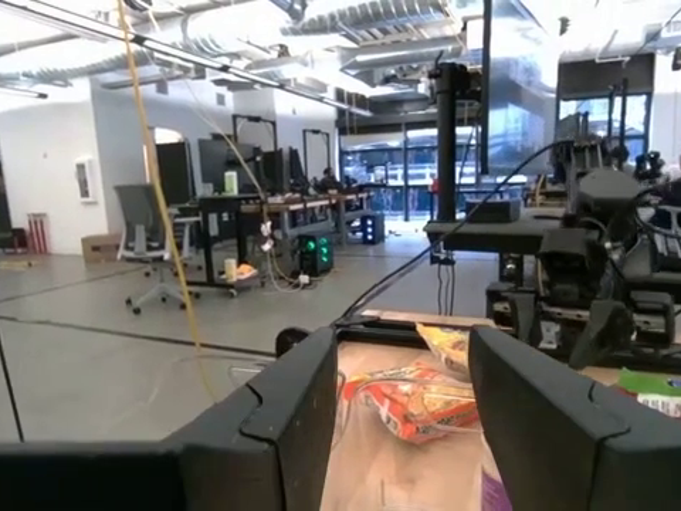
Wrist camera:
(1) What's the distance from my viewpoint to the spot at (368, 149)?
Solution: ~19.3 ft.
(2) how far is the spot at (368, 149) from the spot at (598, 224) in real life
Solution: ~18.3 ft.
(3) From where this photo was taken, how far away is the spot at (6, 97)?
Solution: ~19.5 ft.
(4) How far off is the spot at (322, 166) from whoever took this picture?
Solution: ~19.6 ft.
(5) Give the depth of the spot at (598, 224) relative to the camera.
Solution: ~1.5 ft.
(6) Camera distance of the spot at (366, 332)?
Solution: ~2.5 ft.
